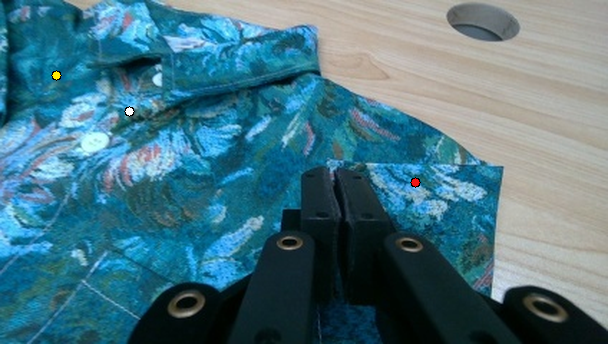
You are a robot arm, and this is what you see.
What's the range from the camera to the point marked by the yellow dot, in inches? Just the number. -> 7.5
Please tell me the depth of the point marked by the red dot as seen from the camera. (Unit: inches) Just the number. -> 5.2
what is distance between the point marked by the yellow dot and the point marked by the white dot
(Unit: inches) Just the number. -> 2.8
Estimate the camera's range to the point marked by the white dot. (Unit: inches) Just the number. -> 6.4
